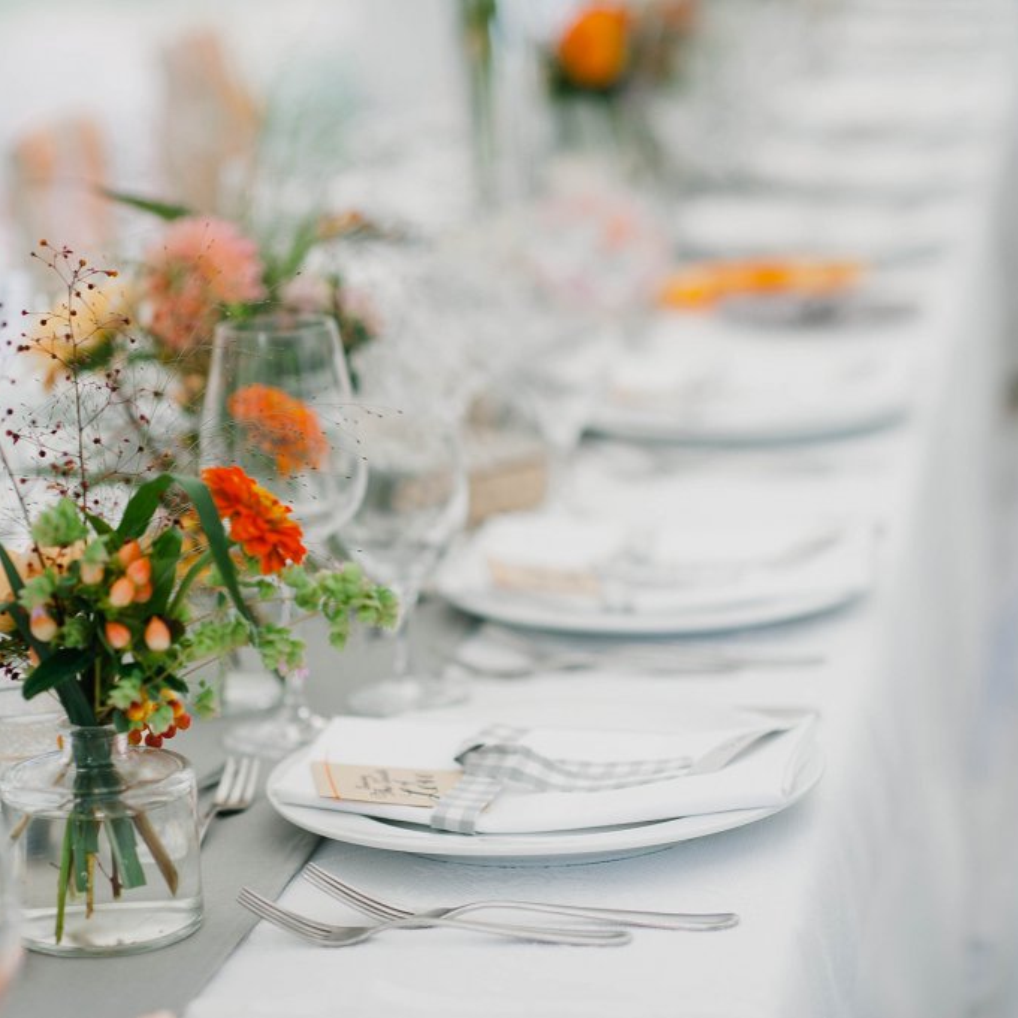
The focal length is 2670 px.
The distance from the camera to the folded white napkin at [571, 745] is 1.33 m.
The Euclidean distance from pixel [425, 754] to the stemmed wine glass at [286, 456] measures 0.16 m.
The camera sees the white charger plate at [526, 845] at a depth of 1.24 m.
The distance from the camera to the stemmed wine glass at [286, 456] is 1.32 m.
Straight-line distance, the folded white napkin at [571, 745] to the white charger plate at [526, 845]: 0.10 m.
